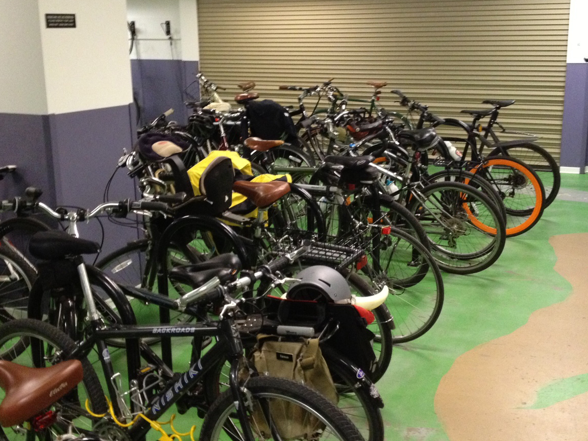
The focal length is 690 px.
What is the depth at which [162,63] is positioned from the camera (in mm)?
10283

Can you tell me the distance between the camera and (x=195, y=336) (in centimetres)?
221

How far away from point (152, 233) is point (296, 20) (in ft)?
22.1

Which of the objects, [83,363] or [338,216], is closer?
[83,363]

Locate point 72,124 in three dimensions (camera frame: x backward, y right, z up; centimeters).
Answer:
(-373, -119, 51)

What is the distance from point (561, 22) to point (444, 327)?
5184 mm

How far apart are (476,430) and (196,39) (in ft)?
27.4

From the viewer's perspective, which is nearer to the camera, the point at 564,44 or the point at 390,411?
the point at 390,411

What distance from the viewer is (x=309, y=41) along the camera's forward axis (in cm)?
935

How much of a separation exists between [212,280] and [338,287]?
0.49 m

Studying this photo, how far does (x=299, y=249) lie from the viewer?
2.64 meters

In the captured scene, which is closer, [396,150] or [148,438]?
[148,438]

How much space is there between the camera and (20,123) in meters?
3.67

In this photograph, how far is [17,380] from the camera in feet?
6.72

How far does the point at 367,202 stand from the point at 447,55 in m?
5.09

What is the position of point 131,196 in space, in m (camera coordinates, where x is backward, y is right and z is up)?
(-4.29, -1.00, 0.15)

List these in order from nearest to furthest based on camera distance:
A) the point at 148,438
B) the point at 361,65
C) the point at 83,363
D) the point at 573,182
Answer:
the point at 83,363 < the point at 148,438 < the point at 573,182 < the point at 361,65

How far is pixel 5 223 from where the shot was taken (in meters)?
3.18

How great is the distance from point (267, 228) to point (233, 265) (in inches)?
42.9

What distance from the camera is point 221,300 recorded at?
7.09 feet

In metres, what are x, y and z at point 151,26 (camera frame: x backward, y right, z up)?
(-10.18, -2.09, 2.85)

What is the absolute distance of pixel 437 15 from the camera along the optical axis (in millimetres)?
8435

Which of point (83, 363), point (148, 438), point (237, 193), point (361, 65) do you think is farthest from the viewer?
point (361, 65)
